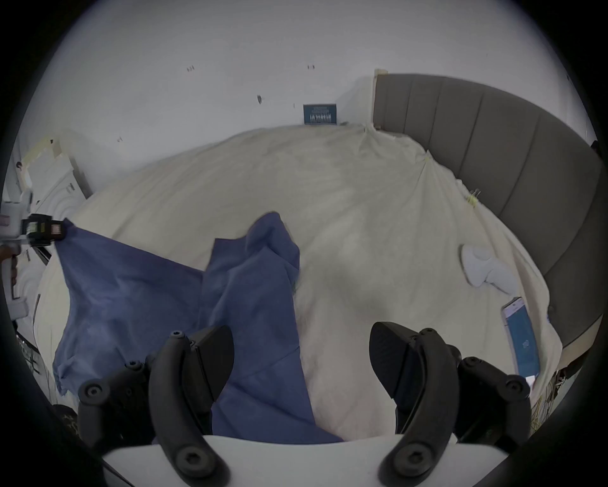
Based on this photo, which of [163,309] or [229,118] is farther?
[229,118]

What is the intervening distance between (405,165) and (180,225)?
53.0cm

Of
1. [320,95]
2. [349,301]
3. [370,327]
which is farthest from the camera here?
[320,95]

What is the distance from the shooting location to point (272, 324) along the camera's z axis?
171mm

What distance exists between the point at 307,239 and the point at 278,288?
87 millimetres

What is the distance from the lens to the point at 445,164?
1.212ft

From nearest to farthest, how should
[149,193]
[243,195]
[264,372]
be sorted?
[264,372], [243,195], [149,193]

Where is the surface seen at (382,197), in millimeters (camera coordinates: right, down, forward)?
(141, -85, 301)

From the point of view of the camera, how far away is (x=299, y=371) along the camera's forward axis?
141mm

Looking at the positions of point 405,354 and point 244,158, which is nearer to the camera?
point 405,354

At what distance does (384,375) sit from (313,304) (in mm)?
119

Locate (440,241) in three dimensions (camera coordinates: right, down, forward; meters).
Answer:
(0.208, -0.004, 0.225)

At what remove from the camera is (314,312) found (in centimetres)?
18.7

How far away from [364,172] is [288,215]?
0.209 m

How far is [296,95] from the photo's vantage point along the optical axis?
2.368 ft

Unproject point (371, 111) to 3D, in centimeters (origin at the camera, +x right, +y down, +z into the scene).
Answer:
(36.6, -71.4, 75.7)

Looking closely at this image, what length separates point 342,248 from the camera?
0.778 feet

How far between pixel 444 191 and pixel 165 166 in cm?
99.7

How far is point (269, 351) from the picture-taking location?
15.4 cm

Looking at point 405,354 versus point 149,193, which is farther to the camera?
point 149,193

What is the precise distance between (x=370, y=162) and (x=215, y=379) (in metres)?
0.482

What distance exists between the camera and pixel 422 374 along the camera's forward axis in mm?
48

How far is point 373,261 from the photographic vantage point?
220mm
